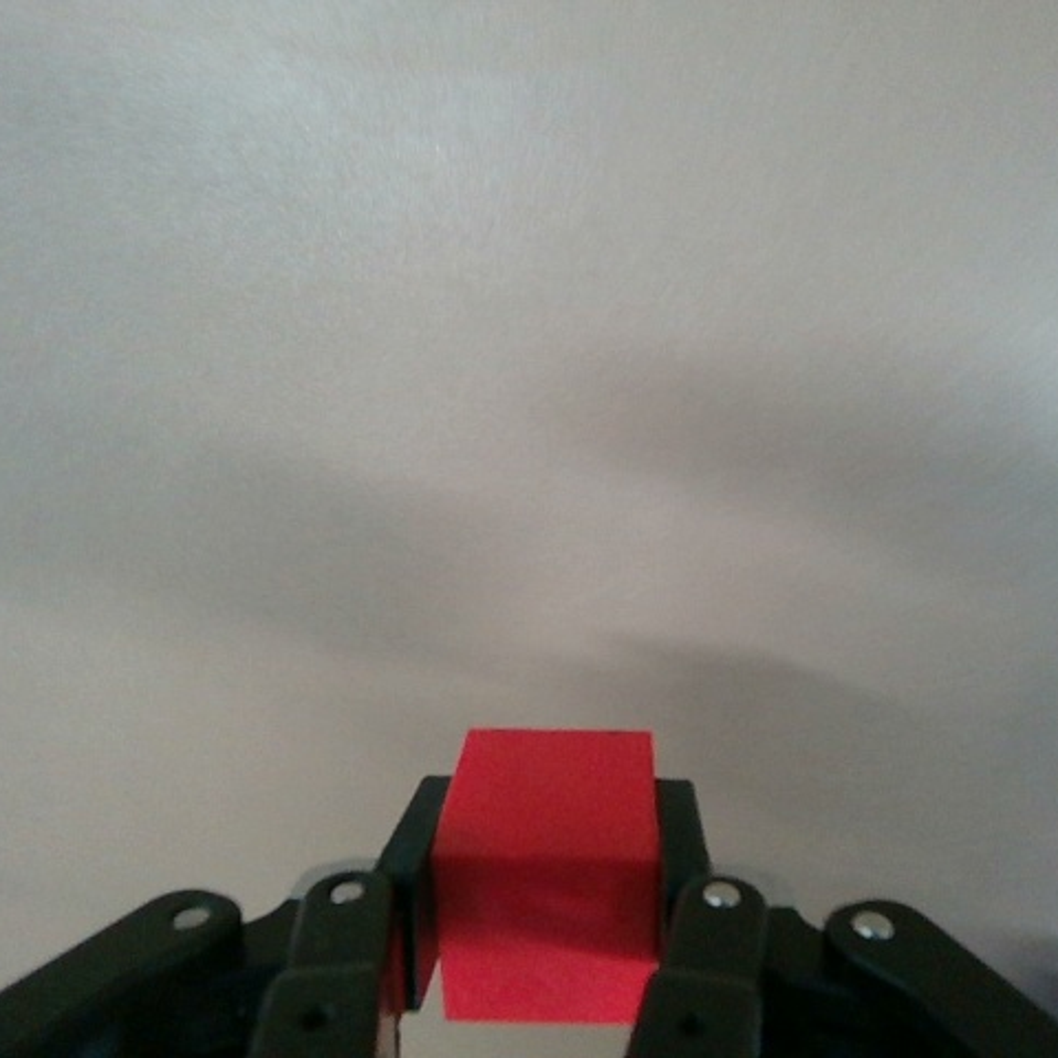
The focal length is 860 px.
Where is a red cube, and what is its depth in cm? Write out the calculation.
Pixel: (547, 871)
Edges: (433, 877), (660, 877)
Apparent size = 660 − 433 = 227 px
True size ≈ 3.4 cm
Distance from the camera = focal length × true size ÷ apparent size = 860 × 3.4 ÷ 227 = 12.9 cm
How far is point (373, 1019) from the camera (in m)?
0.087
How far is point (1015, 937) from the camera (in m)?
0.253
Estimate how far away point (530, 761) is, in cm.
15.0
